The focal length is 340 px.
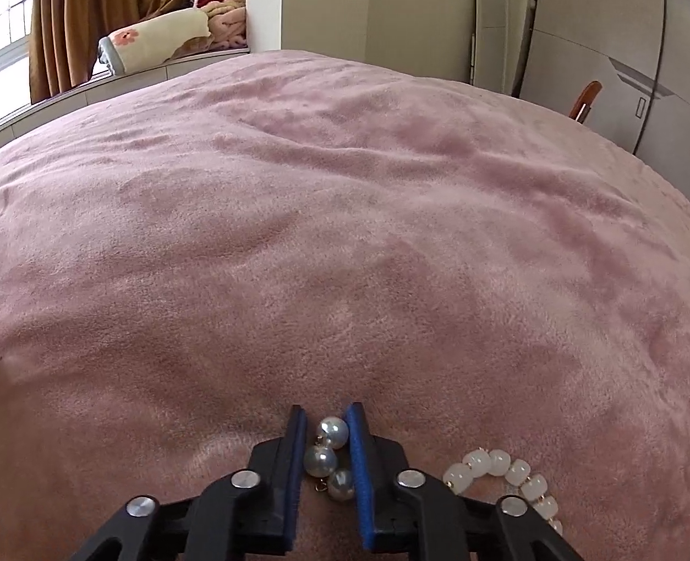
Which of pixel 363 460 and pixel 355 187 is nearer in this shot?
pixel 363 460

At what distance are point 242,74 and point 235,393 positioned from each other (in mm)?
469

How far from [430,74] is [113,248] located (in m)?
1.881

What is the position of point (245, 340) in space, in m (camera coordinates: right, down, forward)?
(-0.039, 0.023, 0.129)

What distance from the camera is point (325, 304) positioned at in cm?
14.6

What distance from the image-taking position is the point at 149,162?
0.243 metres

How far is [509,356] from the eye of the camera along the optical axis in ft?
0.438

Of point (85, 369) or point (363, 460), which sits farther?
point (85, 369)

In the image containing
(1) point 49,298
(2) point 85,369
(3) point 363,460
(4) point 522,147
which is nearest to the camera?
(3) point 363,460

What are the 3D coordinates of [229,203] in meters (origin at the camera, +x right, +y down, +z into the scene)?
(-0.069, -0.049, 0.195)

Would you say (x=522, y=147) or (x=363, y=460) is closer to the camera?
(x=363, y=460)

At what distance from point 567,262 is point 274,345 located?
0.181 m

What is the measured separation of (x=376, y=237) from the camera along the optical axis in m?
0.180

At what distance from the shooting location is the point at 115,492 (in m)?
0.076

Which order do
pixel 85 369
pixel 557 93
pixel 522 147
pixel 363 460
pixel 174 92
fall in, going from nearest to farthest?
pixel 363 460 < pixel 85 369 < pixel 522 147 < pixel 174 92 < pixel 557 93

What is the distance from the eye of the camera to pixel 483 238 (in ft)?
0.615

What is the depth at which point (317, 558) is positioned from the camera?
0.075 meters

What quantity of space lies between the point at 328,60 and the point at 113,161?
0.320 meters

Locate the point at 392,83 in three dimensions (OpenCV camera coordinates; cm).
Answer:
(5.2, -21.1, 31.3)

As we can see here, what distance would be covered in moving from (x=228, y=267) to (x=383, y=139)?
0.604ft

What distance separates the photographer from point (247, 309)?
140mm

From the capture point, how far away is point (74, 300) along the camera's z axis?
131mm

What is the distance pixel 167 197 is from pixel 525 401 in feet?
0.757
